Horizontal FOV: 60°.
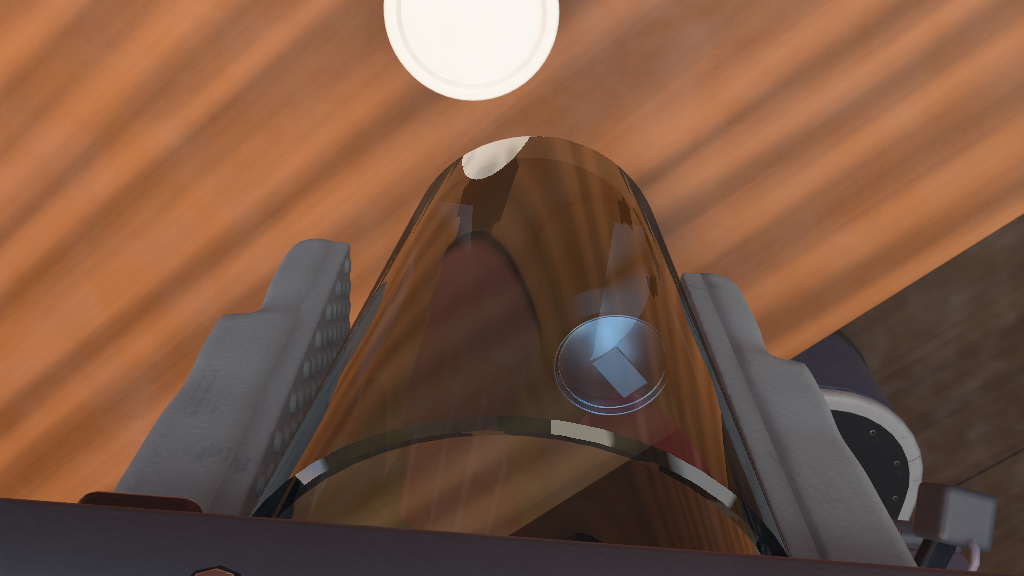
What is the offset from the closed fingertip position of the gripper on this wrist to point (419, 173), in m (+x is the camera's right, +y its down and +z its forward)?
(-0.051, -0.066, 0.325)

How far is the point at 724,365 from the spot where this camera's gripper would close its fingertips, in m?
0.046

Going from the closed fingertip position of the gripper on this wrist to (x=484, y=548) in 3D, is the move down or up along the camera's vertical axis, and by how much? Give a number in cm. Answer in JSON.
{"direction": "down", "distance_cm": 1.9}

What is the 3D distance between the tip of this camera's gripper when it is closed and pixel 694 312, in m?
0.034

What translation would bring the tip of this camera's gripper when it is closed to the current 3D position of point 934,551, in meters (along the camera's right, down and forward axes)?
(0.180, 0.109, 0.213)

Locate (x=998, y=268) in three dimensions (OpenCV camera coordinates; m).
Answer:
(0.631, -0.025, 1.146)

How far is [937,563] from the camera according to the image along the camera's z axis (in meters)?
0.380

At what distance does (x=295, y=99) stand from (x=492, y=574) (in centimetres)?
43.2

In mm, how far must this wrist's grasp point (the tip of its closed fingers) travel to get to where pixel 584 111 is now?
326

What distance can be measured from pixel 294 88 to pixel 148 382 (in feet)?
0.711

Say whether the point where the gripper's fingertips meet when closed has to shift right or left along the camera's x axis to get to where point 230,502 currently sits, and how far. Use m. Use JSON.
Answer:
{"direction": "left", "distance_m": 0.031}

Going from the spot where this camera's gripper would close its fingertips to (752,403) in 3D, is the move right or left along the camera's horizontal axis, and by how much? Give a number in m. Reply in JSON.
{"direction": "right", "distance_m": 0.034}

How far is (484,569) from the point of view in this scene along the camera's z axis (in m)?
0.073

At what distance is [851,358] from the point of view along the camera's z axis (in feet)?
3.433

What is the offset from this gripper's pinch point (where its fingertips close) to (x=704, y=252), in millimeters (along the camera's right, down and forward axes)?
(111, -24, 346)

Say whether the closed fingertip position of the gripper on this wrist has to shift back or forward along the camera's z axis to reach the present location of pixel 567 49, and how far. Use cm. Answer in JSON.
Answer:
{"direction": "forward", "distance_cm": 29.3}

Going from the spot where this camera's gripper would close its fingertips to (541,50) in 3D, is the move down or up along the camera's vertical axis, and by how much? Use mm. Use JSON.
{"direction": "up", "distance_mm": 99}

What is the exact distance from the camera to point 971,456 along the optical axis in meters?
1.285

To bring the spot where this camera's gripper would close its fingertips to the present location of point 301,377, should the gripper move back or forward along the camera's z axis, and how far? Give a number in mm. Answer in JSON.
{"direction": "back", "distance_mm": 41}

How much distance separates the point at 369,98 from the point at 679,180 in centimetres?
17.5
